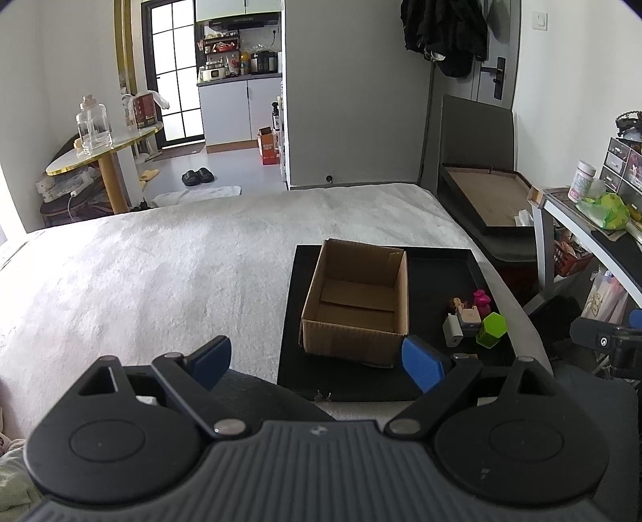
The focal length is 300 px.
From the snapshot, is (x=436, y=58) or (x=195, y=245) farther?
(x=436, y=58)

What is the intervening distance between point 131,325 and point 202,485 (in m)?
0.52

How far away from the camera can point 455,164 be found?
87.3cm

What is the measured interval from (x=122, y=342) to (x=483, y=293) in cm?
61.7

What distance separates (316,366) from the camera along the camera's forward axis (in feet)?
1.29

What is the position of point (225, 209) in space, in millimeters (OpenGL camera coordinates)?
(-251, 161, -785)

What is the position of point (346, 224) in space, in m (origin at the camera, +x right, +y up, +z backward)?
(0.069, 0.102, -0.706)

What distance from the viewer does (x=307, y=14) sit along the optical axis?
108.2 cm

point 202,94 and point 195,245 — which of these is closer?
point 195,245

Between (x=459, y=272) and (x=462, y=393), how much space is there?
0.54 meters

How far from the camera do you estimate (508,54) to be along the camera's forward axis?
736mm

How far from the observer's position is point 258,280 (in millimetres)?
547

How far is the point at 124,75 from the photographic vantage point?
1983 millimetres

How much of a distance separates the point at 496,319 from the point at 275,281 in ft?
1.28

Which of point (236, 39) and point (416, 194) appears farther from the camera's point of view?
point (236, 39)

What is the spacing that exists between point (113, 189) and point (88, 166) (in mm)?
508

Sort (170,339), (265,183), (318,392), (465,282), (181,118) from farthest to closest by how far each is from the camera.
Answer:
(181,118)
(265,183)
(465,282)
(170,339)
(318,392)

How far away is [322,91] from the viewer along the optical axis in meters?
1.36

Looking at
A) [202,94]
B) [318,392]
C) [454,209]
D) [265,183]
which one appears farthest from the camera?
[202,94]

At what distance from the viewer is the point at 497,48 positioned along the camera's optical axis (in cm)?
77.7

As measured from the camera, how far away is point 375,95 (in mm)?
1403

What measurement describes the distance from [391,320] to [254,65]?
2.61 m

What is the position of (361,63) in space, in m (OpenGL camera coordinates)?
(0.233, 1.062, -1.280)
